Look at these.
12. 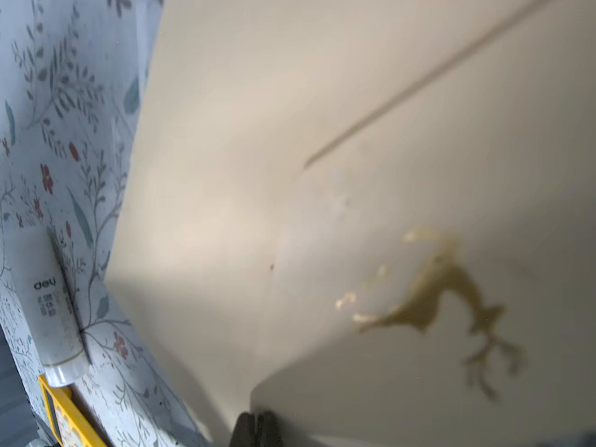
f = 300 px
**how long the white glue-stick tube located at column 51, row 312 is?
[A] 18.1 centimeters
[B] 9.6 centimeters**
[B]

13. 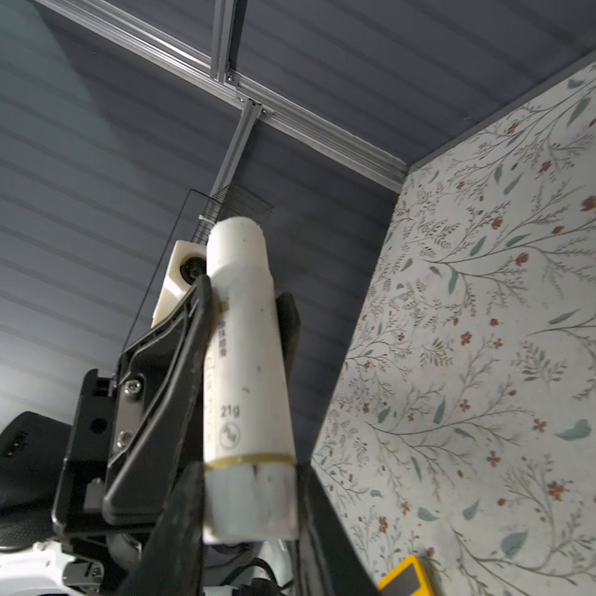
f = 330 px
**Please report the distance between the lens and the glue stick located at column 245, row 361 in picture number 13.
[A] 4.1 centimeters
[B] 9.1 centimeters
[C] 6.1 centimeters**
[B]

